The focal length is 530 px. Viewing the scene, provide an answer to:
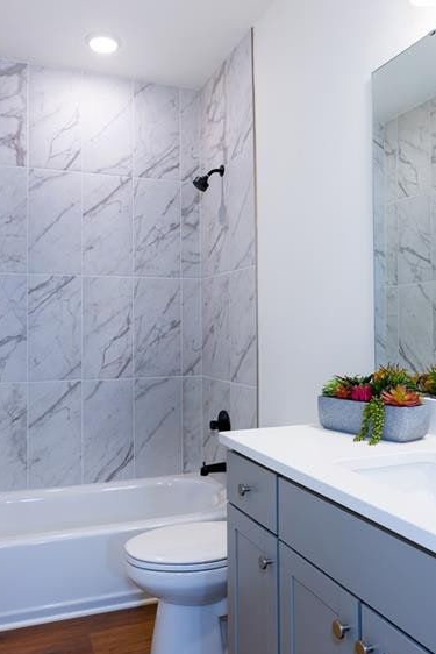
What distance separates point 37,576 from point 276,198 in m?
1.90

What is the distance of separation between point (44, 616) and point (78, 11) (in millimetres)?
2631

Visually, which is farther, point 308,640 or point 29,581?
point 29,581

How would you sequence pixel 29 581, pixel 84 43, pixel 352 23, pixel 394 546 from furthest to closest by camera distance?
pixel 84 43
pixel 29 581
pixel 352 23
pixel 394 546

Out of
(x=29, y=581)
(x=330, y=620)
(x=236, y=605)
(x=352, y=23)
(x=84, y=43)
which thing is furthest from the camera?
(x=84, y=43)

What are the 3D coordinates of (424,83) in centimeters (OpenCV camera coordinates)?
(59, -69, 152)

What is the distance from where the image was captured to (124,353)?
9.94ft

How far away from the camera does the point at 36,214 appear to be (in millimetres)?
2837

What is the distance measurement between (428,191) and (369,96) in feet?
1.46

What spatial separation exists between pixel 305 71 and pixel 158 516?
2371 mm

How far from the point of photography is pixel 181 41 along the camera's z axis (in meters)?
2.63

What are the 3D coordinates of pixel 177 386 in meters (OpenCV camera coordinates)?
(-0.25, 0.36, 3.17)

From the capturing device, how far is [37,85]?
284 cm

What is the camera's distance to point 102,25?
2.45 m

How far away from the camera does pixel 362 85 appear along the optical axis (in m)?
1.78

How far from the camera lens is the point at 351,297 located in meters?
1.85

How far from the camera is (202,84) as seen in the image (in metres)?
3.14

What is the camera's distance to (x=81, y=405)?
2931 millimetres

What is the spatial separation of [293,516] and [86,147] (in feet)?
7.97

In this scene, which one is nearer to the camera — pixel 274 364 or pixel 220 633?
pixel 220 633

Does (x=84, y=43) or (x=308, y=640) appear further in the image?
(x=84, y=43)

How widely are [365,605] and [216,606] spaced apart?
105cm

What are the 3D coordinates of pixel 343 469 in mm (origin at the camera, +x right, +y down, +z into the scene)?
(276, 314, 1190)
